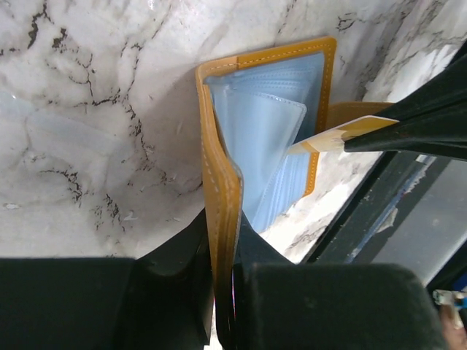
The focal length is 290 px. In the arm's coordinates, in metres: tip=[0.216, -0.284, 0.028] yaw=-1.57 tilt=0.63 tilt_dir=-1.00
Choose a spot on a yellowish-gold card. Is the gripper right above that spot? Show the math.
Yellowish-gold card: pixel (330, 140)
Where the gripper would land: (210, 200)
Gap right in the picture ≈ 0.066 m
Gap up in the picture ≈ 0.029 m
Picture right, in the arm's axes = (cos(yaw), sin(yaw)) = (cos(-1.57), sin(-1.57)) = (0.001, -1.000)
Picture up, in the arm's axes = (-sin(yaw), cos(yaw)) = (1.000, 0.001)
Move = gap right * picture right + gap up * picture up = 0.066 * (0.001, -1.000) + 0.029 * (1.000, 0.001) = (0.029, -0.066) m
Target = tip + move = (0.216, -0.284) + (0.029, -0.066) = (0.245, -0.350) m
Distance to move = sqrt(0.029^2 + (-0.066)^2) = 0.072 m
Lined up (within 0.02 m)? 0.072 >= 0.02, so no
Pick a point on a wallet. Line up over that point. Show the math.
Wallet: pixel (265, 98)
Where the gripper would land: (210, 200)
Gap right in the picture ≈ 0.028 m
Gap up in the picture ≈ 0.055 m
Picture right, in the arm's axes = (cos(yaw), sin(yaw)) = (cos(-1.57), sin(-1.57)) = (0.001, -1.000)
Picture up, in the arm's axes = (-sin(yaw), cos(yaw)) = (1.000, 0.001)
Move = gap right * picture right + gap up * picture up = 0.028 * (0.001, -1.000) + 0.055 * (1.000, 0.001) = (0.055, -0.028) m
Target = tip + move = (0.216, -0.284) + (0.055, -0.028) = (0.271, -0.312) m
Distance to move = sqrt(0.055^2 + (-0.028)^2) = 0.062 m
Lined up before moving (within 0.02 m)? 0.062 >= 0.02, so no
